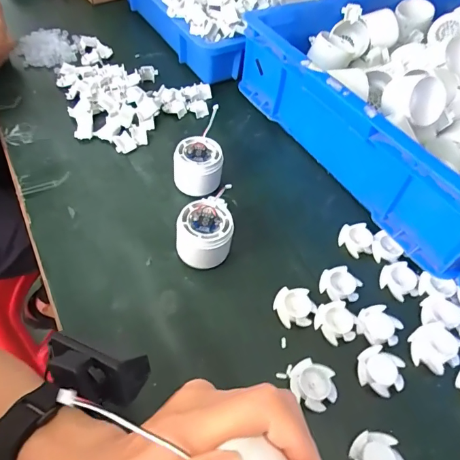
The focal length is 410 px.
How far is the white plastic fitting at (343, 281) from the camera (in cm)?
43.3
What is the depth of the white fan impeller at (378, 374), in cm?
37.9
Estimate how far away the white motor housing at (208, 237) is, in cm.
44.1
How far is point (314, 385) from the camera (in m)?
0.36
